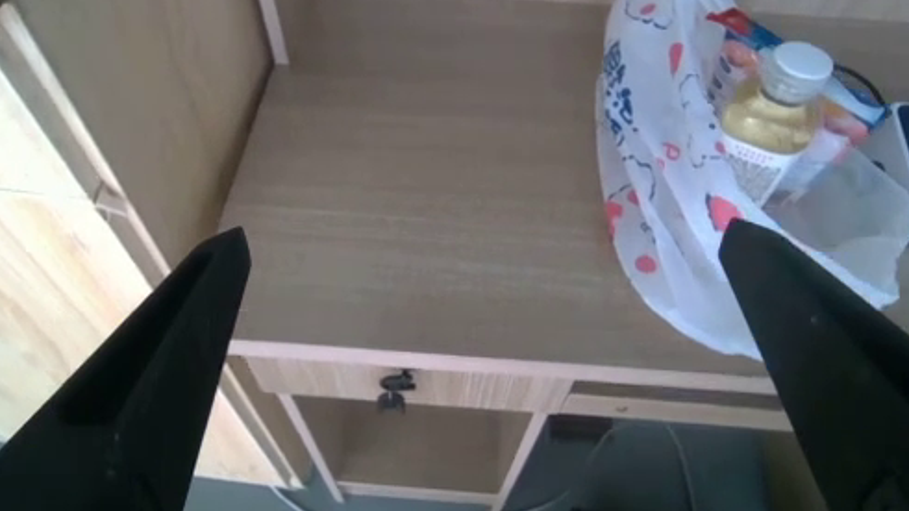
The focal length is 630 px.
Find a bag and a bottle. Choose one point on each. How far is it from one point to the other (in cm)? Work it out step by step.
Bag: pixel (674, 197), depth ≈ 44.8 cm
Bottle: pixel (772, 110), depth ≈ 40.5 cm
Offset across the image ≈ 7.1 cm
Depth offset = 44.8 - 40.5 = 4.3 cm
Distance = sqrt(offset across the image^2 + depth offset^2) = sqrt(7.1^2 + 4.3^2) = 8.3 cm
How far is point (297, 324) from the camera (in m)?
0.473
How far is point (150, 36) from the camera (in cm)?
42.7
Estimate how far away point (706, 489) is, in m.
1.077
